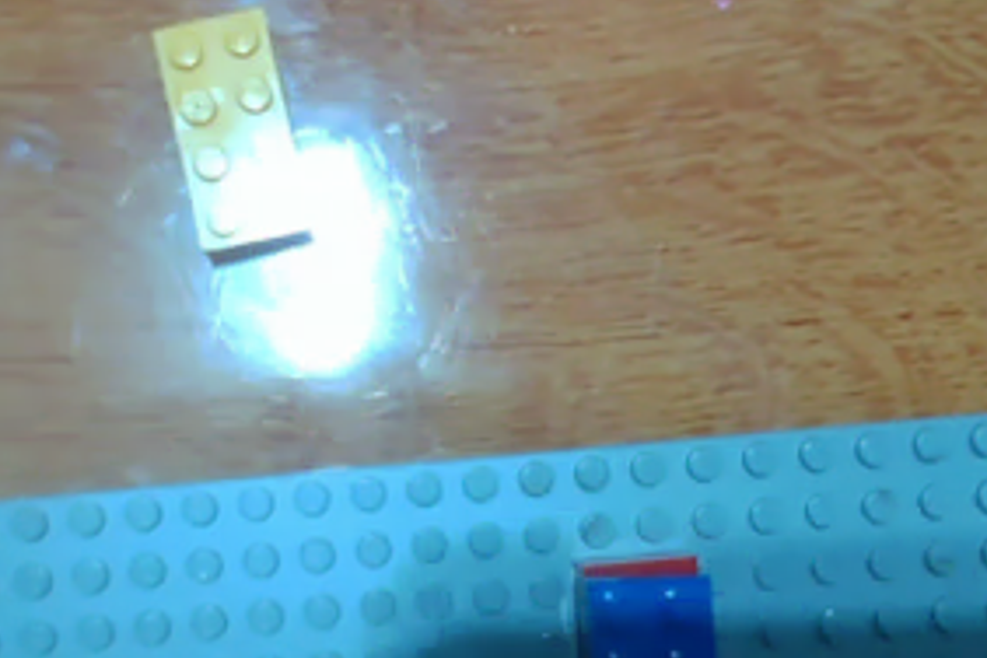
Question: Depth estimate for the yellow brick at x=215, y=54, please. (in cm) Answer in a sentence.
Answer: The yellow brick at x=215, y=54 has a depth from the camera of 22.2 cm.

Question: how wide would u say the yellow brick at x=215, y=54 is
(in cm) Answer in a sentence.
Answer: For the yellow brick at x=215, y=54, the width is 1.5 cm.

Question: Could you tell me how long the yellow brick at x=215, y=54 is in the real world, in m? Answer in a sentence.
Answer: A ruler laid along the yellow brick at x=215, y=54 would read about 0.033 m.

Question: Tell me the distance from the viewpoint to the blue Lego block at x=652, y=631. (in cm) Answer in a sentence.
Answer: The z-distance from the camera to the blue Lego block at x=652, y=631 is 18.9 cm.

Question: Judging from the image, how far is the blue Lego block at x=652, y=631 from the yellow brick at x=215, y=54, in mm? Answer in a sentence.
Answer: The Euclidean distance from the blue Lego block at x=652, y=631 to the yellow brick at x=215, y=54 measures 100 mm.

